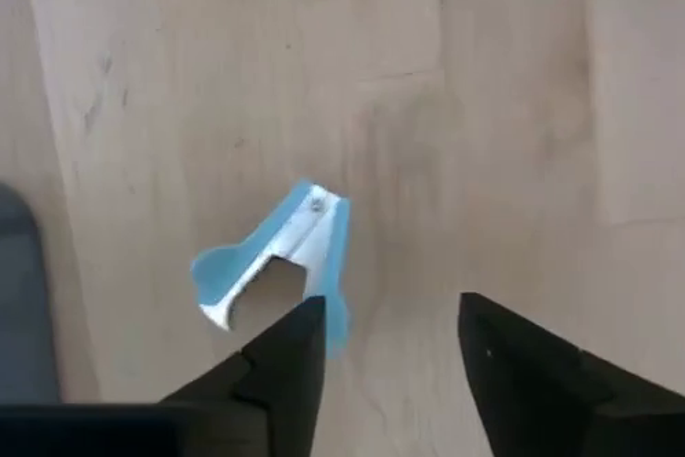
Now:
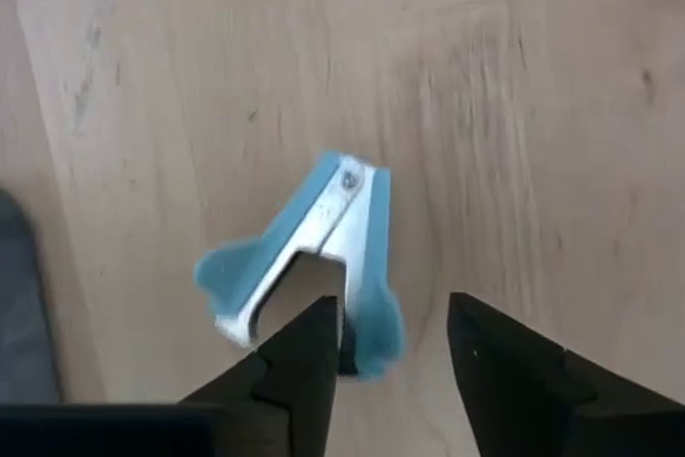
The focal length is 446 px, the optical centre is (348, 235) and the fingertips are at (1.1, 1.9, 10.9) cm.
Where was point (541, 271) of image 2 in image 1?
[459, 280]
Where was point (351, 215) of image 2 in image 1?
[316, 232]
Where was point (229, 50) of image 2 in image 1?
[223, 88]
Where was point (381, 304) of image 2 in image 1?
[333, 300]
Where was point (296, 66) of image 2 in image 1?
[278, 107]
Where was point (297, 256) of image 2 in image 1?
[271, 259]
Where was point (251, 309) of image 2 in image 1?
[230, 299]
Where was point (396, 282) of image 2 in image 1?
[348, 283]
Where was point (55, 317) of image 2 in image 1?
[54, 302]
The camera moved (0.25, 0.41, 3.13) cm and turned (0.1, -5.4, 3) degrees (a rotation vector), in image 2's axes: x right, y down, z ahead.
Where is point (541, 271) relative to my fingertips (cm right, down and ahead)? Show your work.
Match in image 1: (459, 280)
Lens distortion: small
Without the rotation = (459, 280) rotated by (-0.1, 5.4, -3) degrees = (507, 275)
Shift in x = 507 − 541 = -34 px
Pixels from centre = 507 − 348 = 159 px
Depth = (focal length × move right − pixels from centre × move ahead) ÷ shift = (446 × 0.25 − 159 × 3.13) ÷ (-34) = (111.5 − 497.67) ÷ (-34) = -386.17 ÷ (-34) = 11.4 cm
Right of the camera = (x − centre x) × depth ÷ focal length = (541 − 348) × 11.4 ÷ 446 = 4.9 cm
Down from the camera = (y − centre y) × depth ÷ focal length = (271 − 235) × 11.4 ÷ 446 = 0.9 cm
Offset = (right, down, depth) − fingertips = (4.9, 0.9, 11.4) − (1.1, 1.9, 10.9) = (3.8, -1.0, 0.5) cm
Between the fingers? maybe
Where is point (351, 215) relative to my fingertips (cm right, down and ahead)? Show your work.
Match in image 1: (316, 232)
Lens distortion: small
Without the rotation = (316, 232) rotated by (-0.1, 5.4, -3) degrees = (358, 233)
Shift in y = 233 − 215 = 18 px
Pixels from centre = 233 − 235 = -2 px
Depth = (focal length × move down − pixels from centre × move ahead) ÷ shift = (446 × 0.41 − (-2) × 3.13) ÷ 18 = (182.86 − (-6.26)) ÷ 18 = 189.12 ÷ 18 = 10.5 cm
Right of the camera = (x − centre x) × depth ÷ focal length = (351 − 348) × 10.5 ÷ 446 = 0.1 cm
Down from the camera = (y − centre y) × depth ÷ focal length = (215 − 235) × 10.5 ÷ 446 = -0.5 cm
Offset = (right, down, depth) − fingertips = (0.1, -0.5, 10.5) − (1.1, 1.9, 10.9) = (-1.0, -2.4, -0.4) cm
Between the fingers? no
